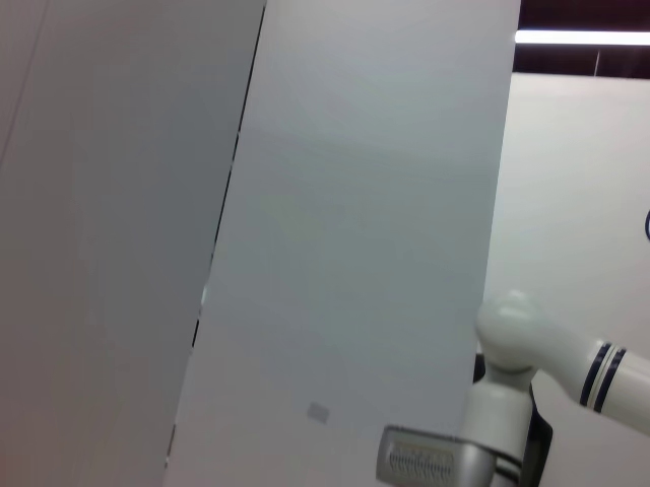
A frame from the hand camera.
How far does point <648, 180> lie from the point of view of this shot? 275.1 cm
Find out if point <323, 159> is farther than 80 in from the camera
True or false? False
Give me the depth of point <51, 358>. 64.5 cm
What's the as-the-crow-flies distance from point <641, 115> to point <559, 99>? 36.4 cm
